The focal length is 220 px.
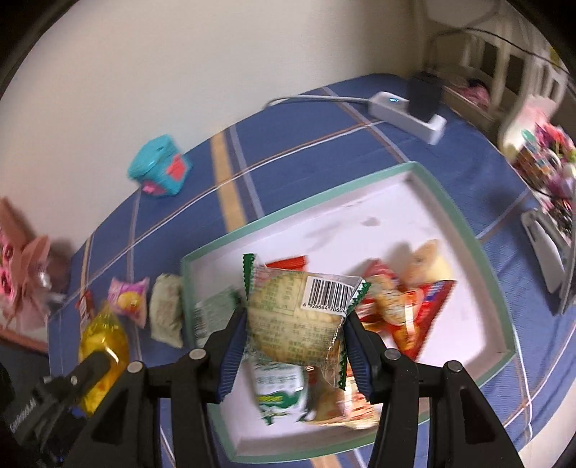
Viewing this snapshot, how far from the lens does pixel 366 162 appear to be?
9.97 inches

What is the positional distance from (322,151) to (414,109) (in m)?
0.149

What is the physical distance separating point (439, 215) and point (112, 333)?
32.1 centimetres

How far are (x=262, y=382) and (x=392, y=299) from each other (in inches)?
4.69

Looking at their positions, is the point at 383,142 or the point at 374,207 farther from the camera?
the point at 383,142

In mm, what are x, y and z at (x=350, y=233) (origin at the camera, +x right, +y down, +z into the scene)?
(61, -20, 222)

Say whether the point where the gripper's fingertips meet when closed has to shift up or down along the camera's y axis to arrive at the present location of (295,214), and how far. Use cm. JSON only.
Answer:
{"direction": "up", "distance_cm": 7.8}

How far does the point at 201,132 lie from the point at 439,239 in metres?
0.428

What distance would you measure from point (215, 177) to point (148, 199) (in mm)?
163

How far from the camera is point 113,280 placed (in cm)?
26.3

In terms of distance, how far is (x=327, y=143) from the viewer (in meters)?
0.281

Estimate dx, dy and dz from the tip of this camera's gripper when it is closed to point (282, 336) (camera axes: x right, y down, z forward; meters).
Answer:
(-0.006, 0.005, -0.023)

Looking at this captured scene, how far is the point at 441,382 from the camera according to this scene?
0.058 metres

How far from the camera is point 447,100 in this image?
294 millimetres

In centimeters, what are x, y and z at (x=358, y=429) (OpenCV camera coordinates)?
(6.1, 16.0, 14.8)

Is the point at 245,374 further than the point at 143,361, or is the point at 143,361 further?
the point at 143,361

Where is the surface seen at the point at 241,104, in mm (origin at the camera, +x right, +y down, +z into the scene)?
(-95, -279, 342)

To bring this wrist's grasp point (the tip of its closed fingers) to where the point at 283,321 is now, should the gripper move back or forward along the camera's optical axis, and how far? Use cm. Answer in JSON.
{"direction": "back", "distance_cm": 2.1}

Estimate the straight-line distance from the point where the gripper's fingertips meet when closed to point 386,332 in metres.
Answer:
0.078

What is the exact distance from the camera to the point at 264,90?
1.085 feet

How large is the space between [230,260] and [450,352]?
0.251 metres

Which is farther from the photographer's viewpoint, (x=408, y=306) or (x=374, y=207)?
(x=374, y=207)

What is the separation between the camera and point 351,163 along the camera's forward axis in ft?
0.845

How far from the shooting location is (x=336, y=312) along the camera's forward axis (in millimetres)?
106

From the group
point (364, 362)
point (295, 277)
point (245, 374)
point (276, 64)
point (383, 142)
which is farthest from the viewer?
point (276, 64)

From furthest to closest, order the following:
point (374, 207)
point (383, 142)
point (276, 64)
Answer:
point (276, 64) → point (383, 142) → point (374, 207)

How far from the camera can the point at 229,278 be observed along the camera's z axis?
0.781 feet
